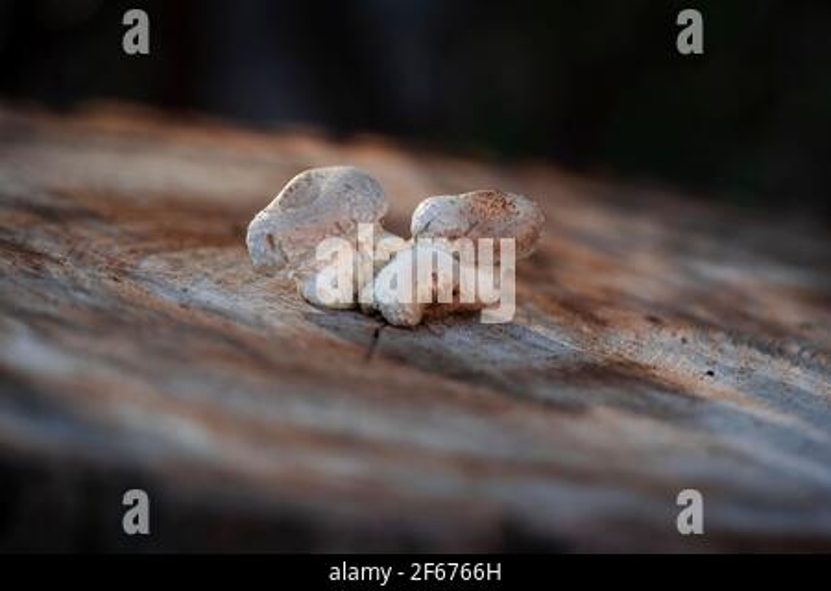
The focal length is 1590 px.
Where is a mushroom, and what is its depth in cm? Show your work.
Location: (385, 259)
Edge pixels: (248, 233), (532, 252)
Span in pixels = √((532 - 248)² + (252 - 233)²) = 285 px
Physical span ≈ 6.3 cm
Depth = focal length × physical span / span in pixels = 1590 × 6.3 / 285 = 35.1 cm
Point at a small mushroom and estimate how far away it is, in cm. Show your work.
Location: (316, 224)
Edge pixels: (259, 268), (372, 178)
Span in pixels = √((372 - 259)² + (268 - 178)²) = 144 px
Physical span ≈ 3.2 cm
Depth = focal length × physical span / span in pixels = 1590 × 3.2 / 144 = 35.3 cm
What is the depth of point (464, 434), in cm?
28.1
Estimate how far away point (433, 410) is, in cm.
28.8
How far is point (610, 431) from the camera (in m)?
0.293
